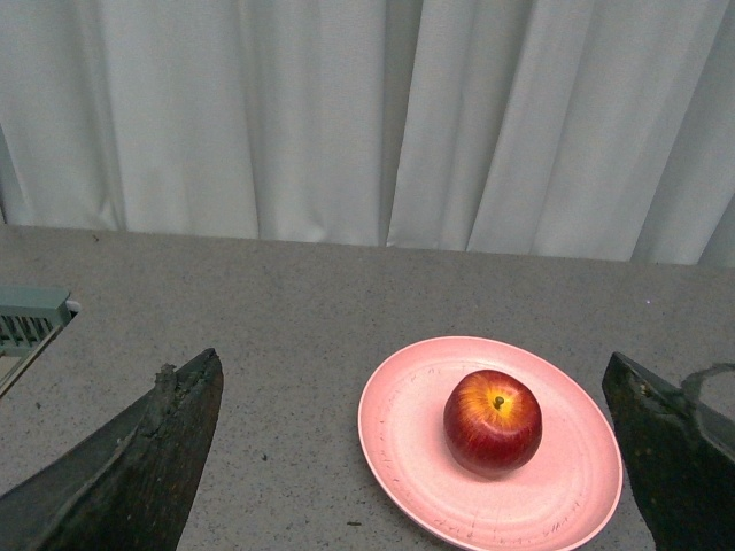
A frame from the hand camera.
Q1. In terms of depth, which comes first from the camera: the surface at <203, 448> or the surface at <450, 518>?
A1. The surface at <203, 448>.

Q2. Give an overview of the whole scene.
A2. A dark red apple sits on a round pink plate on a speckled grey surface, with a pale grey curtain hanging behind. Two dark gripper fingers reach in from the lower left and right. Part of a grey-green slatted object shows at the left edge.

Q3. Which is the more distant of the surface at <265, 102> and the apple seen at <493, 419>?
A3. The surface at <265, 102>.

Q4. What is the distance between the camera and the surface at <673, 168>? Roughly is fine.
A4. 66 cm.

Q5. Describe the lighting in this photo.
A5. The lighting is soft and even, with only faint shadows.

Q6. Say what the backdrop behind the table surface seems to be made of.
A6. It seems to be made of fabric, hanging in soft vertical folds.

